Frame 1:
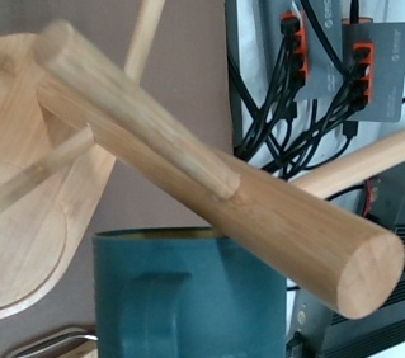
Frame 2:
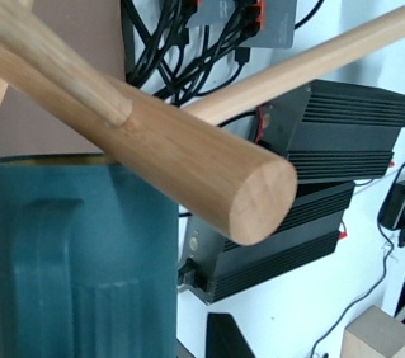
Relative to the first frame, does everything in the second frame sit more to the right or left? left
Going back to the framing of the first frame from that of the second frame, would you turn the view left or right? left
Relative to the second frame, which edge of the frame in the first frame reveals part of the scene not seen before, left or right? left
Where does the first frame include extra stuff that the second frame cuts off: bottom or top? top
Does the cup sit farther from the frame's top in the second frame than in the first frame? no
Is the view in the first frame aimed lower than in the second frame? no
